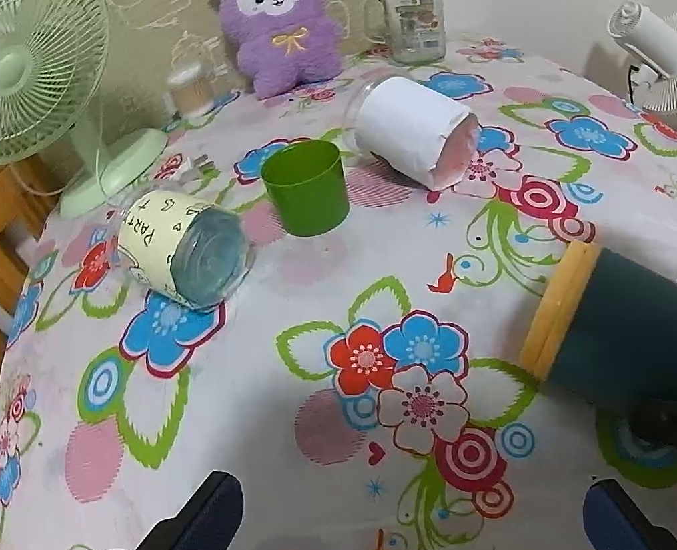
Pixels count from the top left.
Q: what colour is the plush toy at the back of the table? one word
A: Purple
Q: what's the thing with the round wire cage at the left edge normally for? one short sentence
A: It's a fan, used to blow air and keep people cool.
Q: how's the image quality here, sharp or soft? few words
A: A bit soft and grainy
Q: Estimate the distance between the camera and the purple plush at (279, 33). Report lengths in m.
A: 0.456 meters.
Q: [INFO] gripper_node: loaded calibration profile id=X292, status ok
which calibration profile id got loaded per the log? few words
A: Profile X292
Q: What's the range from the camera to the green cup at (305, 185)? Report lengths in m.
A: 0.246 meters.
